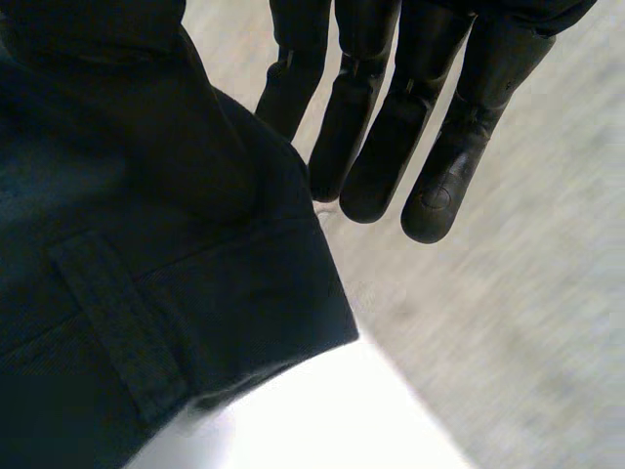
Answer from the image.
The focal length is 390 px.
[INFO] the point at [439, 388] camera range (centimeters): 52.5
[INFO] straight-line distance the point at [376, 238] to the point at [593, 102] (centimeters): 32.0
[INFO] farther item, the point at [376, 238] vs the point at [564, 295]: point at [376, 238]
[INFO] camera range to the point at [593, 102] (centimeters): 47.0
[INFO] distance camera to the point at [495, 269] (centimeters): 50.5
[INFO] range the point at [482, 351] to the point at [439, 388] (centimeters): 7.8
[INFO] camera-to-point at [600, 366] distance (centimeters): 45.3
